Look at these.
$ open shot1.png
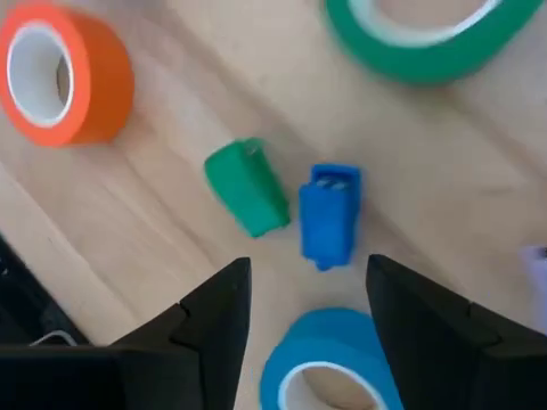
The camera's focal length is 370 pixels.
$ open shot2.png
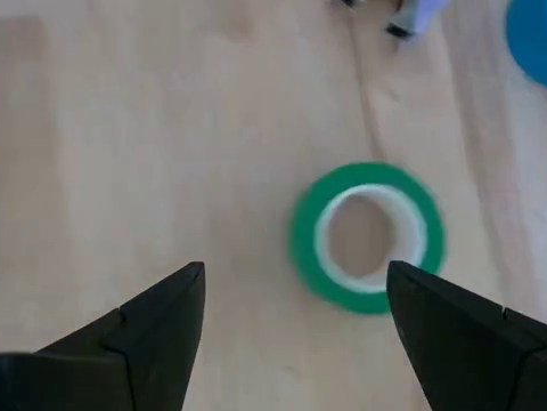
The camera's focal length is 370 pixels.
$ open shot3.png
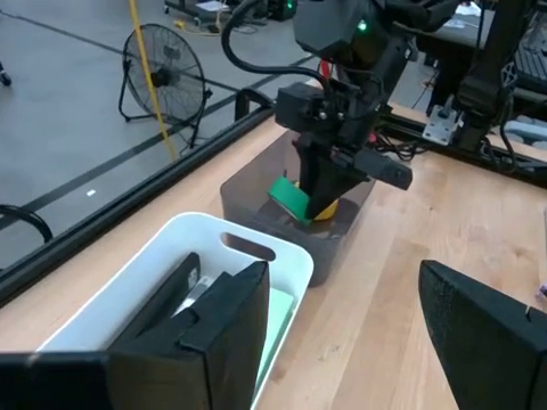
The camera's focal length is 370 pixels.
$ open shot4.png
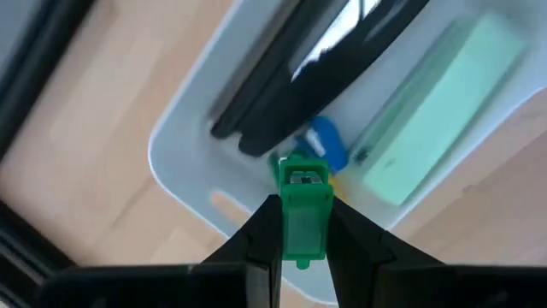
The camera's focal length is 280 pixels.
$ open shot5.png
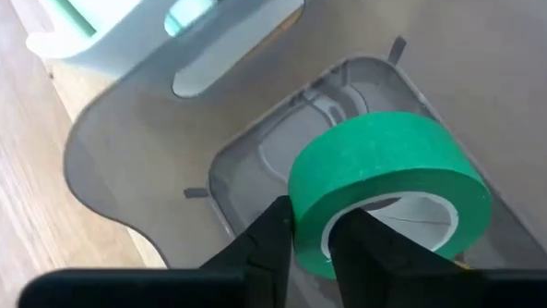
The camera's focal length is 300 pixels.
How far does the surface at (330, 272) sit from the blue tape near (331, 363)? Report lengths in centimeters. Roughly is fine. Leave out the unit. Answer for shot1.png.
4
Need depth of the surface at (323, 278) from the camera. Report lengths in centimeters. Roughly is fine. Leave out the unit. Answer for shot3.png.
39
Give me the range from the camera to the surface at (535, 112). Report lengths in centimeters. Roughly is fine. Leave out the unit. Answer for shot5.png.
14
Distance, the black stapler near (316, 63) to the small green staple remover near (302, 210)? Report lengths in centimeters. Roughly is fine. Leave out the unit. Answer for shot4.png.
10
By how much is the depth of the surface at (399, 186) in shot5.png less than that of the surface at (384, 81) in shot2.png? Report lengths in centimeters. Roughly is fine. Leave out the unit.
10
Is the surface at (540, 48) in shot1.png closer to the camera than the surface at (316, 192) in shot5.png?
no
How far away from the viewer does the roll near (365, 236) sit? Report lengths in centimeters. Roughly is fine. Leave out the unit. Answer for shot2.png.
17
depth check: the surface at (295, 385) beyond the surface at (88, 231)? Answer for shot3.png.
no
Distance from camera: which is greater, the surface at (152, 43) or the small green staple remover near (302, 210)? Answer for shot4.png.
surface at (152, 43)
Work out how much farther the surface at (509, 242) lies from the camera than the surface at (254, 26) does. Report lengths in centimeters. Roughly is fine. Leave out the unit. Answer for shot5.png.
2
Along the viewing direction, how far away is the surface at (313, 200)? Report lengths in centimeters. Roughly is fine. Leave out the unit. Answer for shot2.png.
15
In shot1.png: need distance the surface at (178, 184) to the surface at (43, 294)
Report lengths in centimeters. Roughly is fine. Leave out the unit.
14
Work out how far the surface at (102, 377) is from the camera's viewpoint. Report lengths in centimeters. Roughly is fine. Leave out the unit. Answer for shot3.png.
4
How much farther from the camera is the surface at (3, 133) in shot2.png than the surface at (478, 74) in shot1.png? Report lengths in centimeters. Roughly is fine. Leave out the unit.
4
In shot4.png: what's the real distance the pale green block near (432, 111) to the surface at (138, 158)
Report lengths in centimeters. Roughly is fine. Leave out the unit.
21
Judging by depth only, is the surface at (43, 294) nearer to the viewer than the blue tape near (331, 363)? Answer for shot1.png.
no
